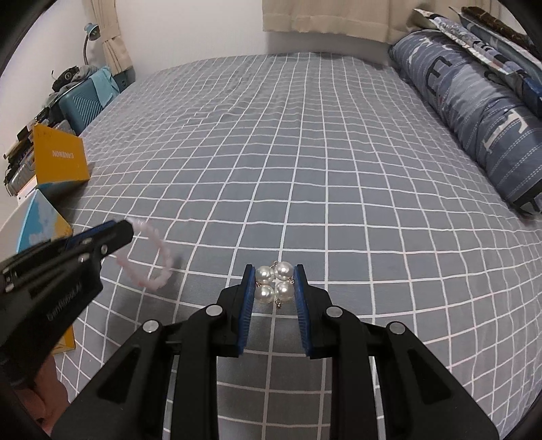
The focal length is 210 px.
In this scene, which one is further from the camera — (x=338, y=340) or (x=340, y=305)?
(x=340, y=305)

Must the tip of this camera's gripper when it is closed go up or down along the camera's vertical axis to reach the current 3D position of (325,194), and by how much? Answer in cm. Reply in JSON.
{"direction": "up", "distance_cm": 7.3}

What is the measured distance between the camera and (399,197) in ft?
0.892

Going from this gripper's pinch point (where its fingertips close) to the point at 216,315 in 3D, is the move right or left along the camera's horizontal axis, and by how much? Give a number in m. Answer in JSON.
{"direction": "left", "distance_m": 0.025}

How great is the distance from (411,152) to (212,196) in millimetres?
395

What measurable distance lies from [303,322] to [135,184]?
0.379m

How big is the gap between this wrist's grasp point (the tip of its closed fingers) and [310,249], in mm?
104

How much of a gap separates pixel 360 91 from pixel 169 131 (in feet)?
1.971

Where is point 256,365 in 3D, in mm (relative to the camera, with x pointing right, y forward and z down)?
(-19, 154, 130)

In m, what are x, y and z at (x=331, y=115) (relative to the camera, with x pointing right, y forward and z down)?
(0.134, 0.455, -0.258)

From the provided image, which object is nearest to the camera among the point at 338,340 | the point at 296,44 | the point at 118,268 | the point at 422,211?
the point at 338,340

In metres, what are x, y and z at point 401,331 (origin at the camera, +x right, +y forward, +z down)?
(0.048, 0.061, 0.043)

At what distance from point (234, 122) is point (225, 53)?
0.704 m

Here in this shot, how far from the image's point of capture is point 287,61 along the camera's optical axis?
27.31 inches

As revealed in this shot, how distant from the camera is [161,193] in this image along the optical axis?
298mm

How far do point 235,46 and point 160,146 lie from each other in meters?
0.761

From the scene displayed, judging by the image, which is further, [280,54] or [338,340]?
[280,54]

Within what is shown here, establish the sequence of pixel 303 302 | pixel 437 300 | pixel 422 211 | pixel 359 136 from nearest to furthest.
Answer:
pixel 303 302 → pixel 437 300 → pixel 422 211 → pixel 359 136

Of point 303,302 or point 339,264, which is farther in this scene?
point 339,264

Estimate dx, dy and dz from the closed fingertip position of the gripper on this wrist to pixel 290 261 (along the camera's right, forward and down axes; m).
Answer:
(0.013, 0.089, 0.007)

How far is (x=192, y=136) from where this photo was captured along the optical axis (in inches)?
16.33

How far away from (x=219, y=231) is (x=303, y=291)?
174mm

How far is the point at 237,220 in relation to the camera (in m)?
0.257

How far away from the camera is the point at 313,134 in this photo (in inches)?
15.60

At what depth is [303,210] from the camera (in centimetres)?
26.3

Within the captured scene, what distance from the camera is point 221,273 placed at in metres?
0.212

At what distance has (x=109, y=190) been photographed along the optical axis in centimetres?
31.4
